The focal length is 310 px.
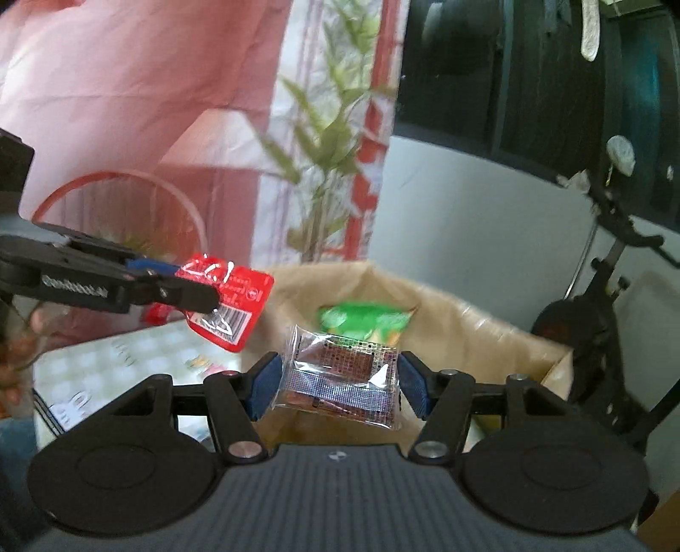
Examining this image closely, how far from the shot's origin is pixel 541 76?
1093 millimetres

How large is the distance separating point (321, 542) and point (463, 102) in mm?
1534

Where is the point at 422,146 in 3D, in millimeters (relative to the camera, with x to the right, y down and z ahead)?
(321, -506, 1090)

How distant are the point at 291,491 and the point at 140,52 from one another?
0.641 m

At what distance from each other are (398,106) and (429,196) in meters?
0.427

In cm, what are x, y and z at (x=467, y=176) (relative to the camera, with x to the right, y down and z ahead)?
(51.4, -41.5, 113.1)

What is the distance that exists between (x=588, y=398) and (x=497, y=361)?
1.065 metres

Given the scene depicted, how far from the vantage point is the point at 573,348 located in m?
0.971

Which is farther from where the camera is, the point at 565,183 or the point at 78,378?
the point at 565,183

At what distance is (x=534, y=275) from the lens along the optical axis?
1.263 m

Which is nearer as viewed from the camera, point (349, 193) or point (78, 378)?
point (78, 378)

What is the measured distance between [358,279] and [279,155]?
38.7 cm

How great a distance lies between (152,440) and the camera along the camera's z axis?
0.053m

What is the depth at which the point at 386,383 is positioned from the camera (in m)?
0.133

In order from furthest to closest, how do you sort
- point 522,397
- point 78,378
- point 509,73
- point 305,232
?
point 509,73
point 305,232
point 78,378
point 522,397

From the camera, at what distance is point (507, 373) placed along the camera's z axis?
29.4 cm

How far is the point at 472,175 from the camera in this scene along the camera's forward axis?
1130 millimetres

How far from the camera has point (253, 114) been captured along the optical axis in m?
0.570

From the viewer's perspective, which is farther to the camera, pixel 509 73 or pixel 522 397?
pixel 509 73

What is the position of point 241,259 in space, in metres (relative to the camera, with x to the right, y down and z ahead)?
(-0.215, -0.049, 0.691)

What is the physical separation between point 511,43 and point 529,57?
0.166 m

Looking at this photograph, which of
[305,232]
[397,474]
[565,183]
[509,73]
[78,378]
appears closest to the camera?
[397,474]

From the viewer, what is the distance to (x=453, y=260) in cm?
124.6
